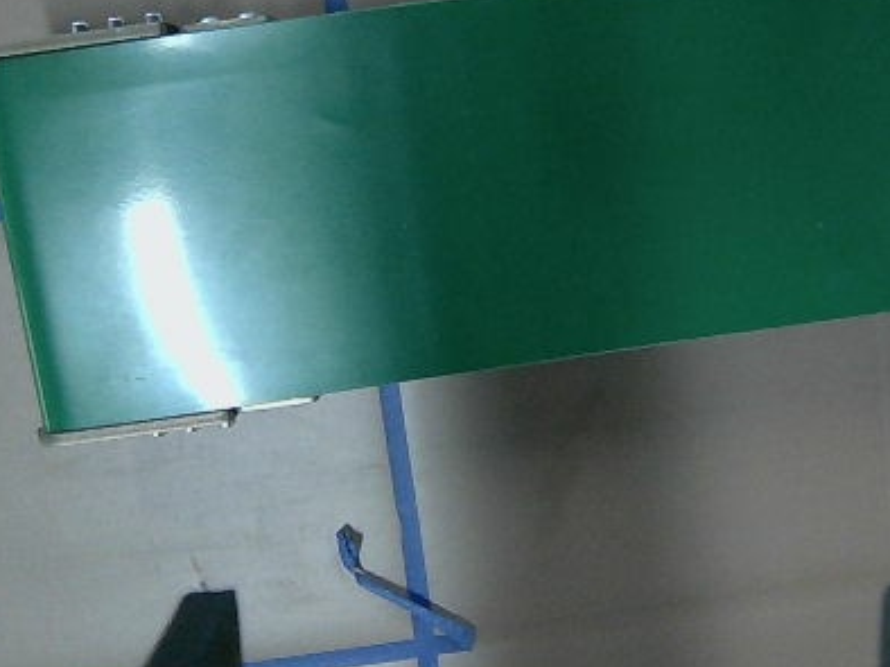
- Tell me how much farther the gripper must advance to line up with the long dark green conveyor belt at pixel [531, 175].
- I'd say 259mm.
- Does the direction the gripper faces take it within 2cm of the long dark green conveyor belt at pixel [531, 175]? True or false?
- False
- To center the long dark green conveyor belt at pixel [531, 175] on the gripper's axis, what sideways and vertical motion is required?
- It's 6mm right and 50mm up in the gripper's frame.
